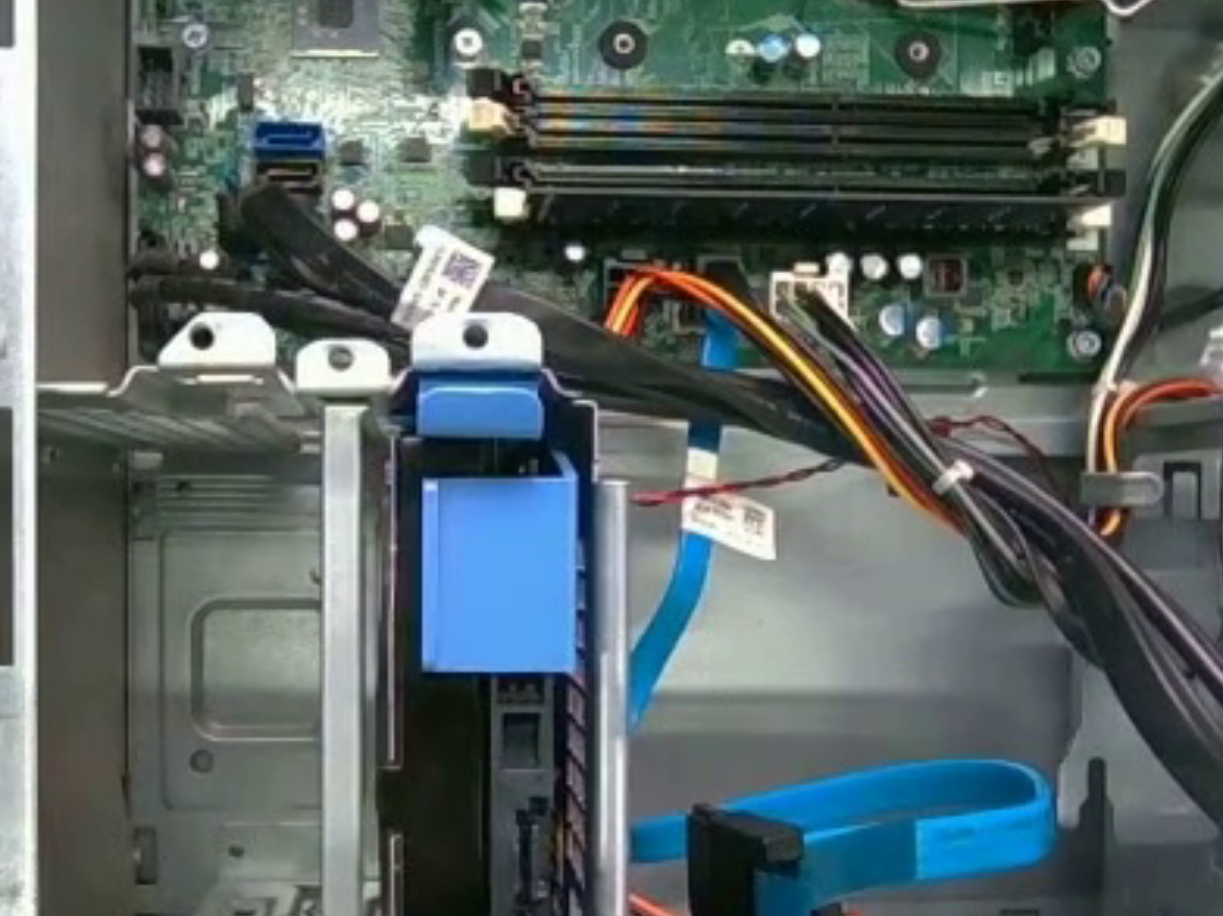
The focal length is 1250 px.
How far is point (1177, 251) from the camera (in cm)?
32.5
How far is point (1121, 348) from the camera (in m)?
0.31
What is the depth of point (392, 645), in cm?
17.3
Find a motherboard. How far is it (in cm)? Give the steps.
Pixel: (567, 17)
Endpoints: (136, 68), (1108, 68)
Span in pixels = 1108 - 136 = 972 px
True span ≈ 24.4 cm
Depth = focal length · true span / span in pixels = 1250 · 24.4 / 972 = 31.4 cm
